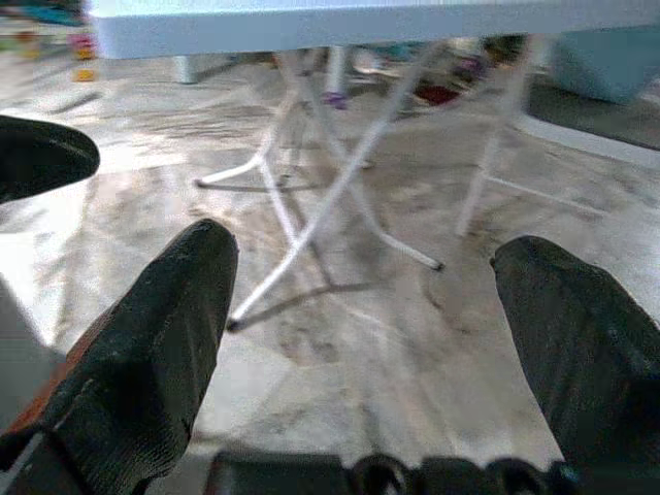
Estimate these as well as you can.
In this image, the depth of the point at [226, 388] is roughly 869 millimetres.
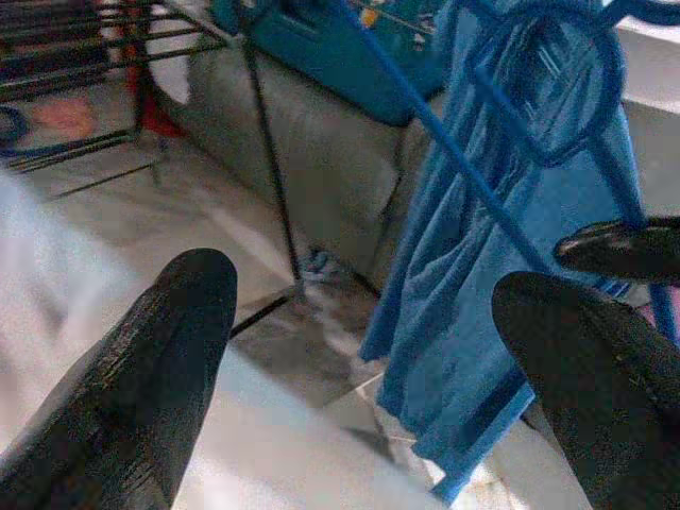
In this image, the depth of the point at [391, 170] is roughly 739 millimetres.
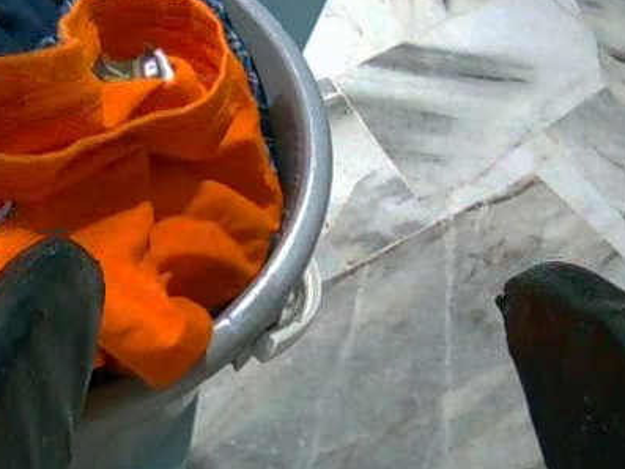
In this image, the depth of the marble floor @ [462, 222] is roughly 1060 millimetres.
